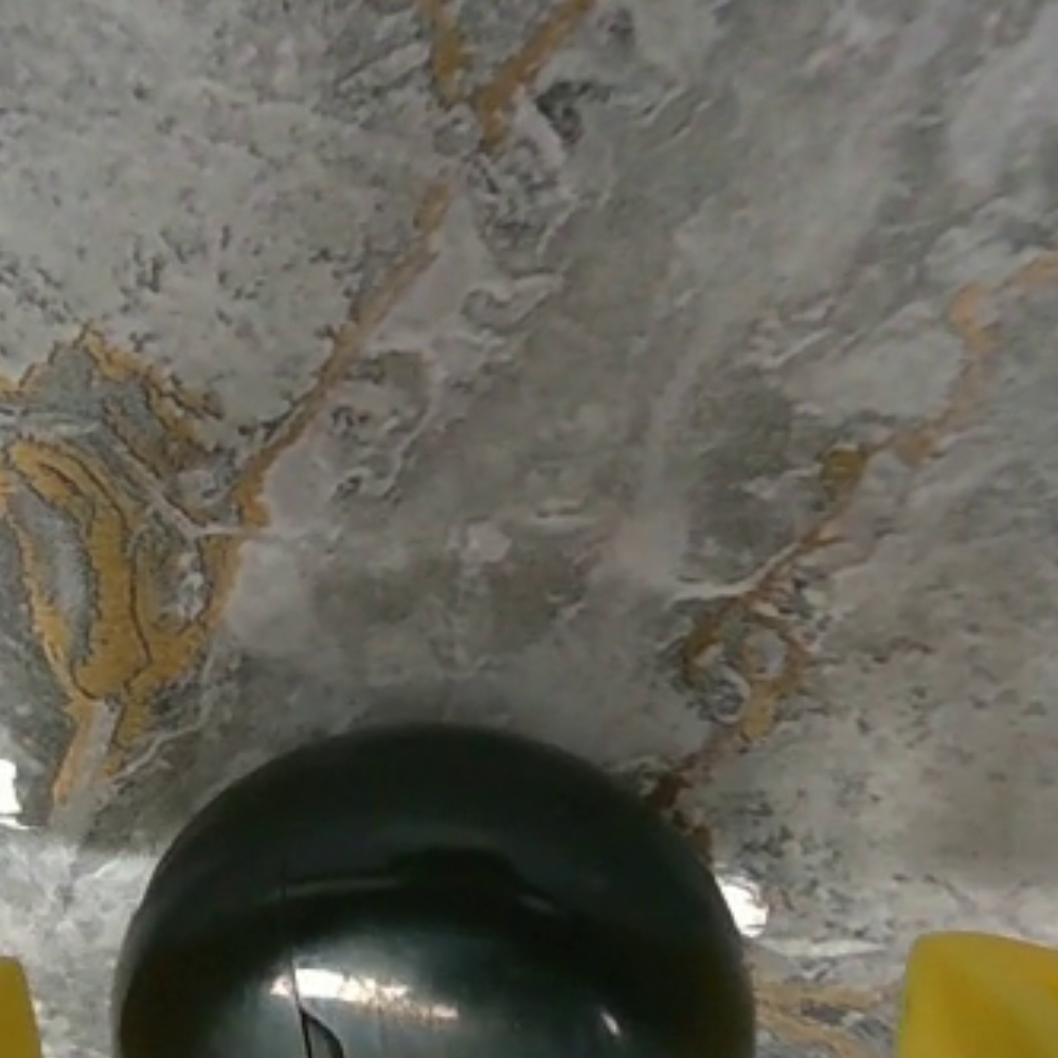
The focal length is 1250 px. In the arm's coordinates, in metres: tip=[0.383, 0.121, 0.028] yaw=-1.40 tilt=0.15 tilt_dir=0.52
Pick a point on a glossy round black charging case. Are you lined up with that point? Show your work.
Glossy round black charging case: pixel (436, 1008)
Spot straight below the gripper: (466, 1001)
Gap right in the picture ≈ -0.001 m
Gap up in the picture ≈ 0.003 m
Picture right, in the arm's axes = (cos(yaw), sin(yaw)) = (cos(-1.40), sin(-1.40)) = (0.170, -0.985)
Picture up, in the arm's axes = (-sin(yaw), cos(yaw)) = (0.985, 0.170)
Move = gap right × picture right + gap up × picture up = -0.001 × (0.170, -0.985) + 0.003 × (0.985, 0.170) = (0.003, 0.001) m
Goal = tip + move = (0.383, 0.121) + (0.003, 0.001) = (0.386, 0.122) m
Distance to move = √(0.003² + 0.001²) = 0.003 m
Lined up (within 0.02 m)? 0.003 < 0.02, so yes
